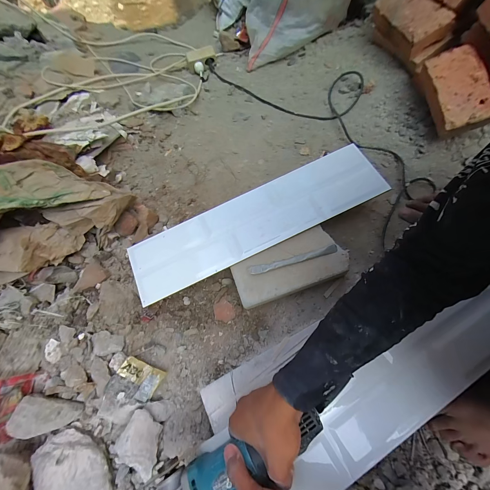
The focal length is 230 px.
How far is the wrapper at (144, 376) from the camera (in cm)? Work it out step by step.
Edge pixels: (120, 366), (156, 389)
Physical span ≈ 8.1 cm
Span in the image = √((156 - 120)² + (389 - 366)²) = 43 px
Distance from the camera = focal length × physical span / span in the image = 230 × 8.1 / 43 = 43.3 cm
